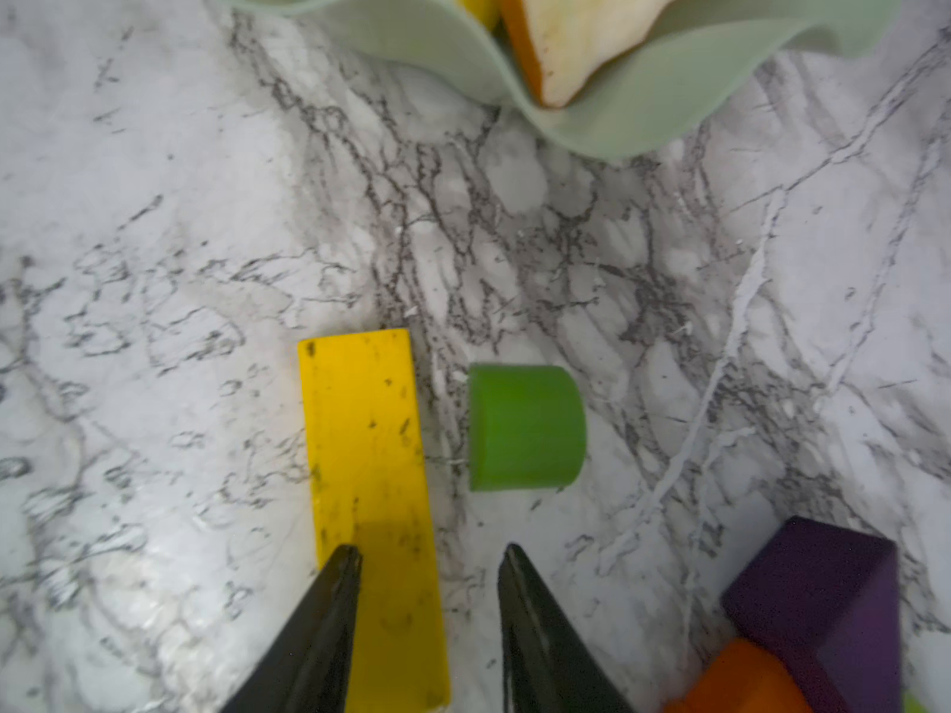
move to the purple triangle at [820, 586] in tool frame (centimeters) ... 11.4 to the right, 2.3 down and 1.4 forward
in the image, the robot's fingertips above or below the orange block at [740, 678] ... above
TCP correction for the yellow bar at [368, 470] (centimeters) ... 1.7 to the left and 1.5 up
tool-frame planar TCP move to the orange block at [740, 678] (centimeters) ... 9.2 to the right and 4.9 down
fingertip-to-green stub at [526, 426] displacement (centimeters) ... 2.5 to the right, 2.1 up and 2.7 forward
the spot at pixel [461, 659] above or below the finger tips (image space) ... below
